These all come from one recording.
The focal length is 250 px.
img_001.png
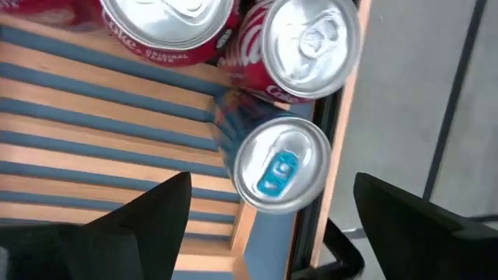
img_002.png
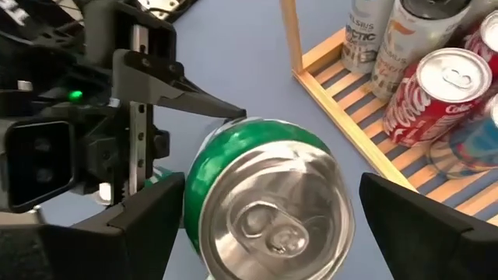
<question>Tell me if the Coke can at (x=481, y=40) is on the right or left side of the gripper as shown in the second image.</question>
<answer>right</answer>
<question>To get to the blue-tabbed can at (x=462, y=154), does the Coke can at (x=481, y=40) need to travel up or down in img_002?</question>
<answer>down</answer>
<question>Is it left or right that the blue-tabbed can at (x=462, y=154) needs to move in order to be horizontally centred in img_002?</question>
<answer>left</answer>
